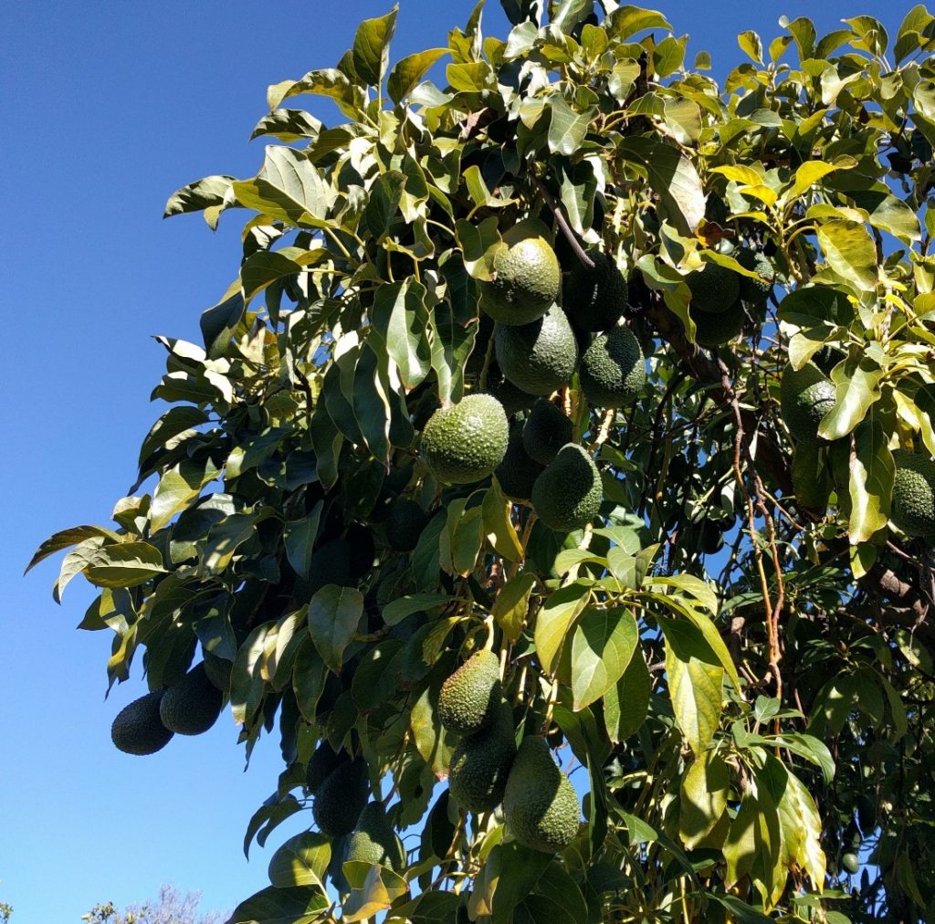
what's the real distance the cluster of avocados at pixel (539, 372) to the green leaf at pixel (869, 482)
a. 0.6 m
b. 0.3 m
-> b.
